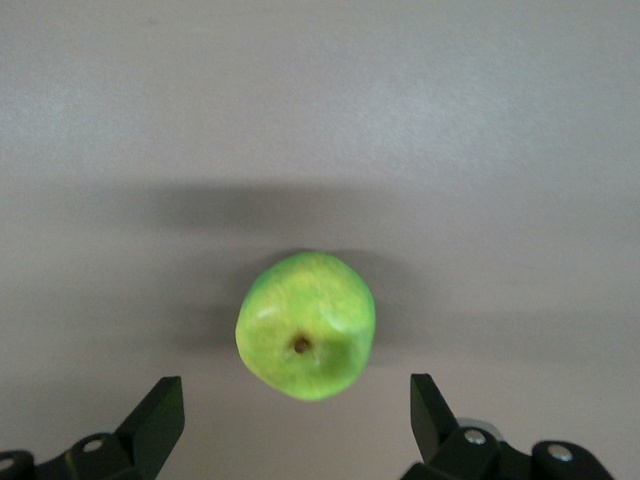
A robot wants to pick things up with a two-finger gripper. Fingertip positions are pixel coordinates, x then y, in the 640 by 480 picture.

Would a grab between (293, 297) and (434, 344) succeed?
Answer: No

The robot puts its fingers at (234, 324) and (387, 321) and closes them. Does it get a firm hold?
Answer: Yes

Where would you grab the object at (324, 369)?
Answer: [[233, 297], [382, 337]]

